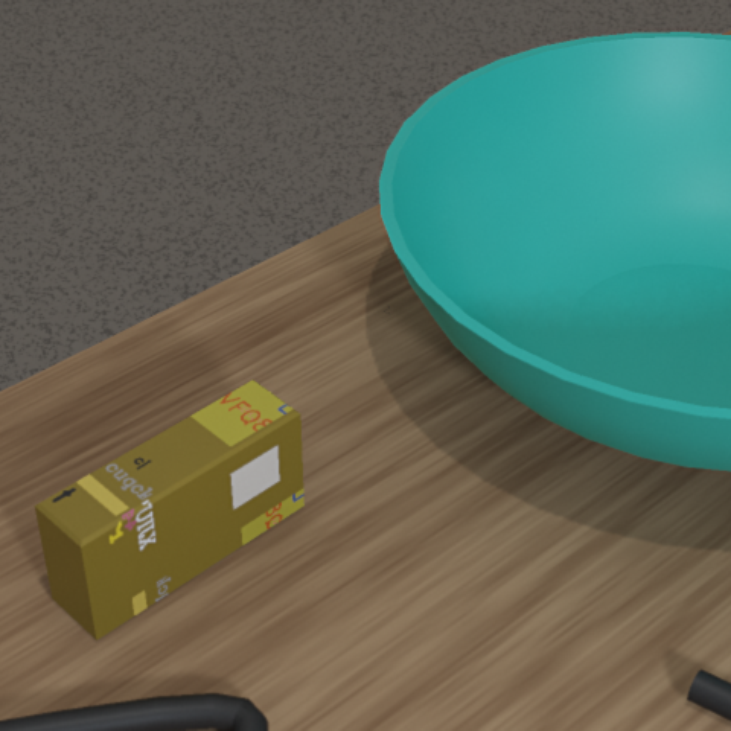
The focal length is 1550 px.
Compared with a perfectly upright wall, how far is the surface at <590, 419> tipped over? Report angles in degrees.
29
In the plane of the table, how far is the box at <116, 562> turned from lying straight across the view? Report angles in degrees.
43
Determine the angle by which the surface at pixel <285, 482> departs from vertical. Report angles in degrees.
0
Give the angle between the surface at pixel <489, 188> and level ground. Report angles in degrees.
52
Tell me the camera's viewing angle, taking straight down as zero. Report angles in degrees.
51
